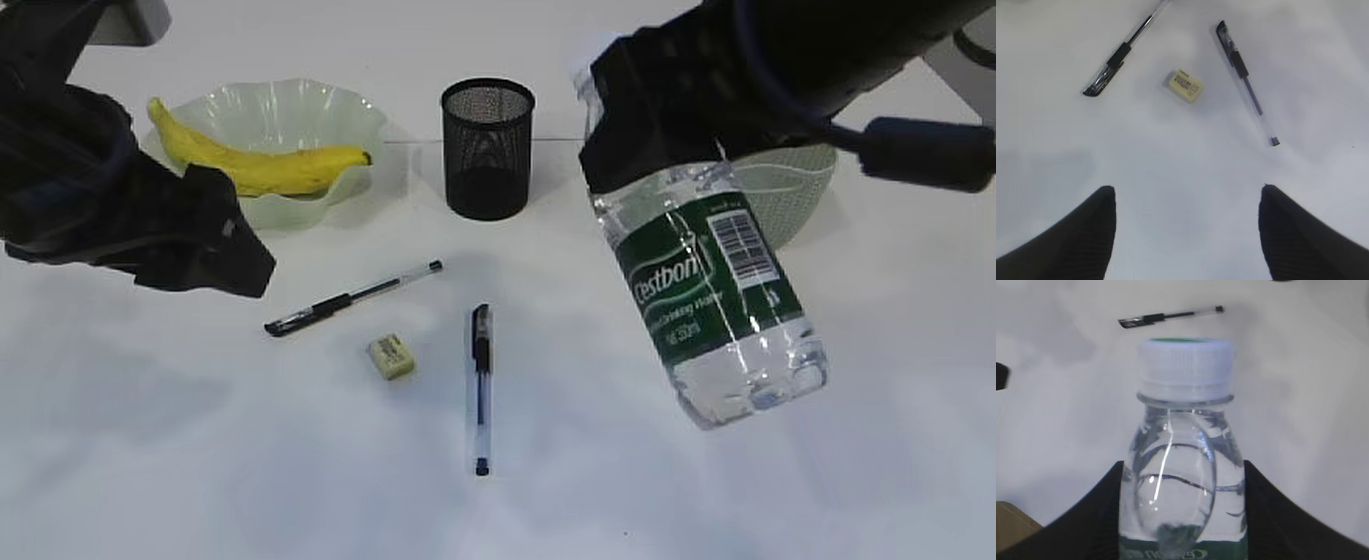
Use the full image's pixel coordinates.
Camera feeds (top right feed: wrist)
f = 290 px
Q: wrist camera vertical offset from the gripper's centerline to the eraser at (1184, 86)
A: 1.0 cm up
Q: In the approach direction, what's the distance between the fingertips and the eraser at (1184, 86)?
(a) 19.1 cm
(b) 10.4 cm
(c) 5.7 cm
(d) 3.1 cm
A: a
